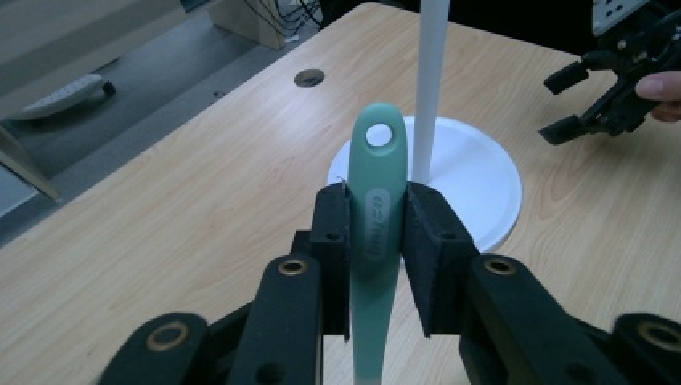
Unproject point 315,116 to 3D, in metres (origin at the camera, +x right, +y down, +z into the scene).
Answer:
(-0.032, -0.105, 0.484)

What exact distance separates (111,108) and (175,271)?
155.1 cm

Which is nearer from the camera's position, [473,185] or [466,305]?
[466,305]

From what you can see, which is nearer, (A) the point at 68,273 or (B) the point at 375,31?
(A) the point at 68,273

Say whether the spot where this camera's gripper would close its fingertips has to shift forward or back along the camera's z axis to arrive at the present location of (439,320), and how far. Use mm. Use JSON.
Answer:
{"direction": "back", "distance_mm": 31}

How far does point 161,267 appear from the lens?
1.185ft

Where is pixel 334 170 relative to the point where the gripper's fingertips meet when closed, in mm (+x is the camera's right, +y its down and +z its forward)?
(-15, -31, 289)

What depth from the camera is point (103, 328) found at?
1.070 ft

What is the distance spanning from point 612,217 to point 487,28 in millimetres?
1230

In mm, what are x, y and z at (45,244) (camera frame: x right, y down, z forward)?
(-339, 61, 399)

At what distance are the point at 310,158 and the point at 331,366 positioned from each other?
0.791 feet

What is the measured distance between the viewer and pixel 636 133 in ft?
1.298

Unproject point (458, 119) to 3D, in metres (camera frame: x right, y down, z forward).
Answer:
(0.156, -0.094, 0.452)

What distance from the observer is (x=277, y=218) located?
38.1 centimetres

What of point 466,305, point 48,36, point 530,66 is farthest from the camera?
point 48,36

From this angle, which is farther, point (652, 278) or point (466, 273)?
point (652, 278)

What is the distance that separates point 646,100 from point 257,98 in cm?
45.9

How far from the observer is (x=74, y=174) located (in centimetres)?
131.9

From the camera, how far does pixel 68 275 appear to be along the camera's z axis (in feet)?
1.210

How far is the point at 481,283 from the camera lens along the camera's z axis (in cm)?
6.5

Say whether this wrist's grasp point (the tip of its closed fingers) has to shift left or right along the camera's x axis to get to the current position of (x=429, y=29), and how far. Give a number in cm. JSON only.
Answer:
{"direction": "right", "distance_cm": 5.4}

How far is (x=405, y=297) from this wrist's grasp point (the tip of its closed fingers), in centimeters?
22.1

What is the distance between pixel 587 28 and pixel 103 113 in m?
1.913

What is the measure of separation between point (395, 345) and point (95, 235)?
0.356m

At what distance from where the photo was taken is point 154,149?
483mm

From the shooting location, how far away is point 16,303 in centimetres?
35.4

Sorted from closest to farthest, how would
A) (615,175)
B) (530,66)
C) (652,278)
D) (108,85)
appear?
(652,278) → (615,175) → (530,66) → (108,85)
